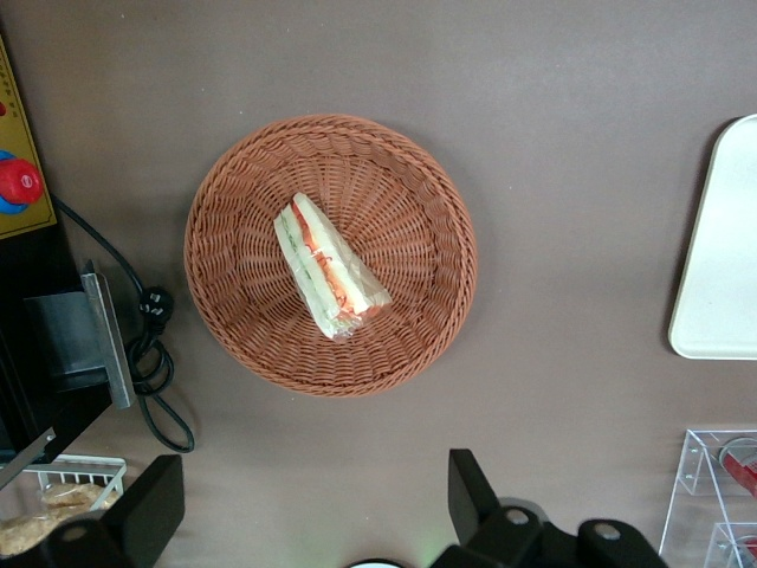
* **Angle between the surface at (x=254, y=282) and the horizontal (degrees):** 3
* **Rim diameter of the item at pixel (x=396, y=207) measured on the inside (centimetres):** 27.2
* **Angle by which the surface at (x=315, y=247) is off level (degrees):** 41
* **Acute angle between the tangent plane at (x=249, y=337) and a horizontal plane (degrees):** 58
